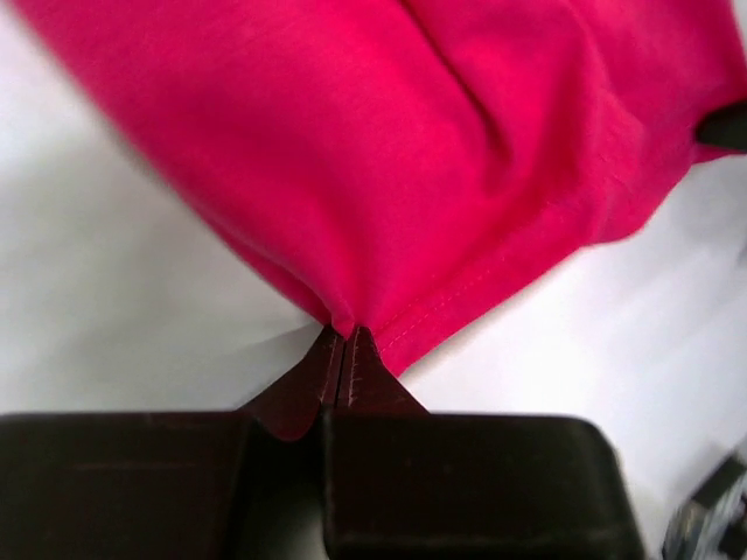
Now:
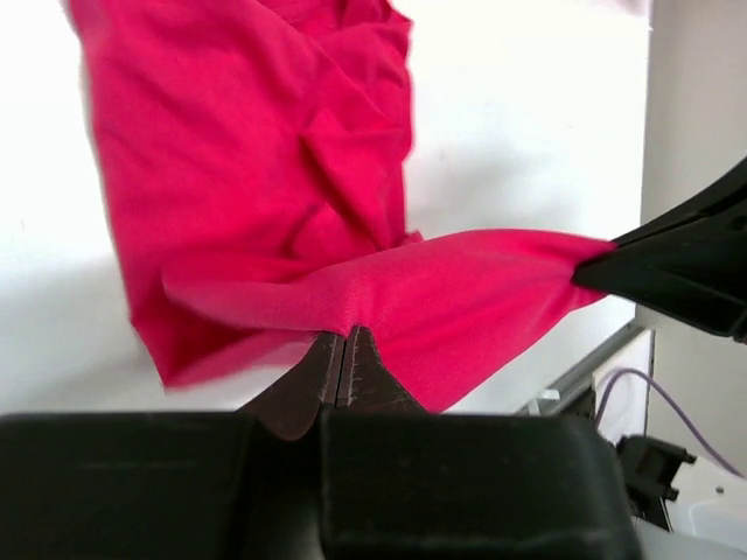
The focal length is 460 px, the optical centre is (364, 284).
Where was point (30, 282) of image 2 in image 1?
out of view
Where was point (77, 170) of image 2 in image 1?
out of view
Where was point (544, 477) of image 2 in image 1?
on the gripper
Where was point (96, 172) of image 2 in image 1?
out of view
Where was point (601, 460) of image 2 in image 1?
on the gripper
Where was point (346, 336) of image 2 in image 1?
on the gripper
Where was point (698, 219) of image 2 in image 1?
moved
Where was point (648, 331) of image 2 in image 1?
out of view
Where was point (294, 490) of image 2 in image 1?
on the gripper
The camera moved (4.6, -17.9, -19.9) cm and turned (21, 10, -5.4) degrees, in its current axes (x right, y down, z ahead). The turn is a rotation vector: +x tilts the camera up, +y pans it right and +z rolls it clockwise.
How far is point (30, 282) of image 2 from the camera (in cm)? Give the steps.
Same point in image 1: out of view, so can't triangulate
Estimated depth ≈ 21.5 cm
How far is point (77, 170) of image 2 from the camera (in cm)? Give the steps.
Same point in image 1: out of view, so can't triangulate
Estimated depth ≈ 21.9 cm
